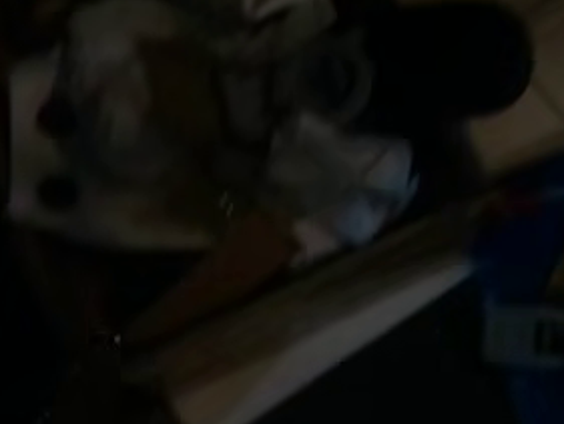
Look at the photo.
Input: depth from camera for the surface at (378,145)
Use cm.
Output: 54.7 cm.
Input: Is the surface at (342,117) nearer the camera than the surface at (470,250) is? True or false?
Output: True.
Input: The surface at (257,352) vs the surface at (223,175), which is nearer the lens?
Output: The surface at (223,175).
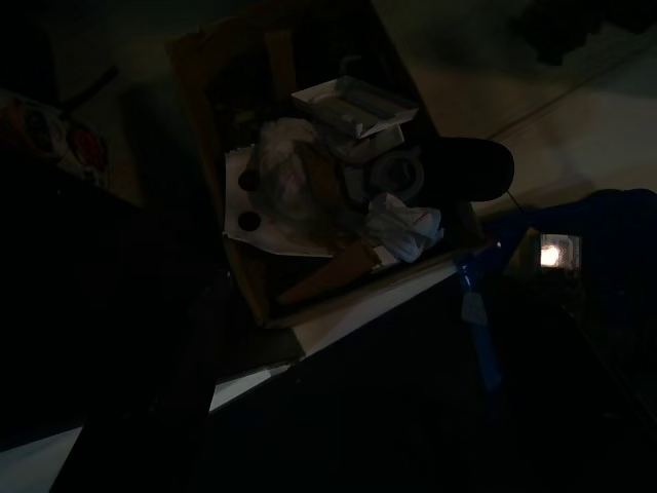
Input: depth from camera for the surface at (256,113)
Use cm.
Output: 65.3 cm.
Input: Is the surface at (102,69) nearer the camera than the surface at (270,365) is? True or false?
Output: False.
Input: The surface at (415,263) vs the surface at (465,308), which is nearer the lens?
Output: The surface at (415,263).
